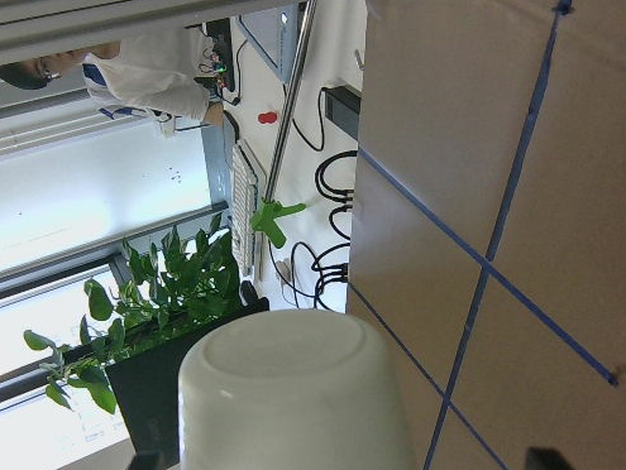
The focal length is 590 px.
Which sits in front relative to the camera, the point at (x=209, y=348) or the point at (x=452, y=283)? Use a full sentence.
Answer:
The point at (x=209, y=348) and the point at (x=452, y=283) differ in depth, and the closer of them is the point at (x=209, y=348).
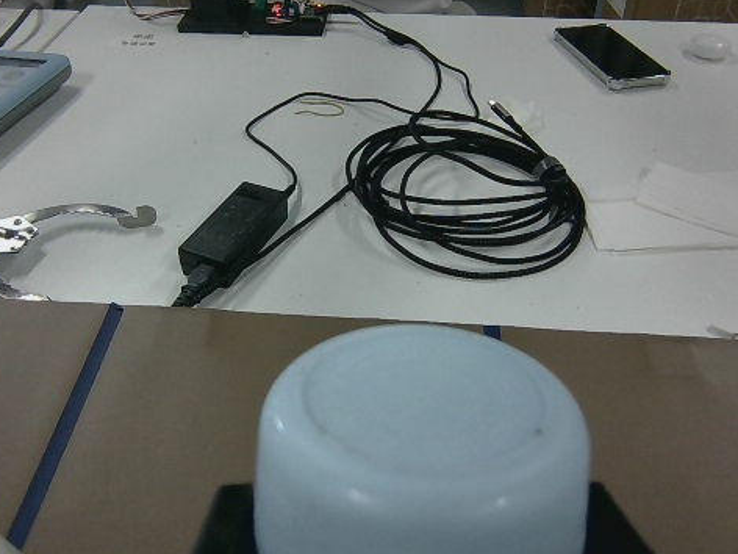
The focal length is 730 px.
Which sits in front relative to the camera, the point at (x=311, y=443) or the point at (x=599, y=215)? Use a full sentence.
Answer:
The point at (x=311, y=443) and the point at (x=599, y=215) differ in depth, and the closer of them is the point at (x=311, y=443).
